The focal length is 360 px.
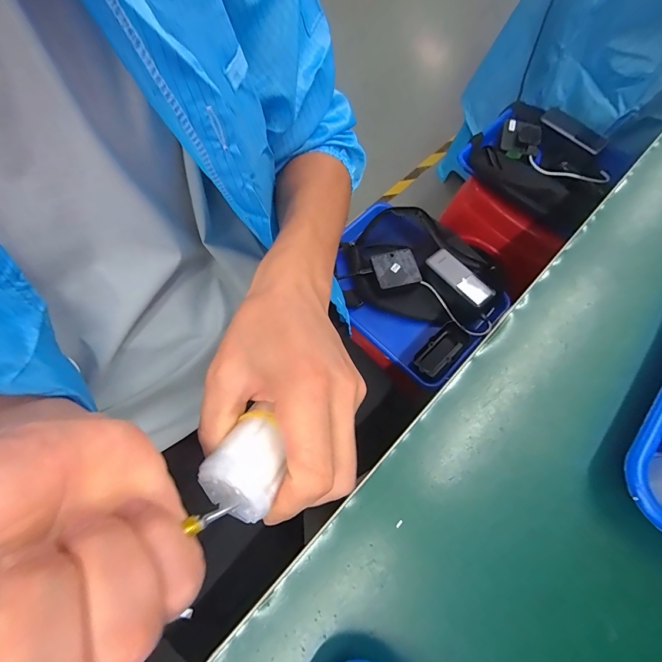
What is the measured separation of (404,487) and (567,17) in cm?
102.6

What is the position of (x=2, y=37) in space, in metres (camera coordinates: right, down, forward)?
(-0.140, -0.125, 0.152)

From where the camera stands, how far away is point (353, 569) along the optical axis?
0.223 meters

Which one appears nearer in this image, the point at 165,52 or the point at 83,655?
the point at 83,655

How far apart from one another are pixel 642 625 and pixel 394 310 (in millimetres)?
504

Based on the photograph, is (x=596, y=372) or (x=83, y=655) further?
(x=596, y=372)

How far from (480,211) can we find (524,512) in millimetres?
628

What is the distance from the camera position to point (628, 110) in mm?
766

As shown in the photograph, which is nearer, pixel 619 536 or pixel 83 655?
pixel 83 655

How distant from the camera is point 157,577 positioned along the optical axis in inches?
4.42

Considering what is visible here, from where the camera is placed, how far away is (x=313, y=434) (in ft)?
0.538

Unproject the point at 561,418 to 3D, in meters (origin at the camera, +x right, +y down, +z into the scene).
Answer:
(0.172, 0.065, 0.267)

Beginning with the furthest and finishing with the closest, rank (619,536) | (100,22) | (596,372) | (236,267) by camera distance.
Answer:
(236,267) > (596,372) > (619,536) > (100,22)

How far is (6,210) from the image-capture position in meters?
0.198

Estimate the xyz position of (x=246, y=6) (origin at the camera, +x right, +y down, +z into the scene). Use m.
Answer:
(-0.052, -0.200, 0.220)

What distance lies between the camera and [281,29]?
0.244 metres

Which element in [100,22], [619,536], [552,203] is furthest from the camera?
[552,203]

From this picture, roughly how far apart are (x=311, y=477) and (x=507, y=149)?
77.0 cm

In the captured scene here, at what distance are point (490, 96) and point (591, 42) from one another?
0.884 ft

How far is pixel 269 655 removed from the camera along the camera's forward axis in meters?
0.206

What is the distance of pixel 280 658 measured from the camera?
20.5 cm

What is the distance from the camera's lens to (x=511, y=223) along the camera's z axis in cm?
68.2

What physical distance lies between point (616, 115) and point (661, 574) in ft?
2.983
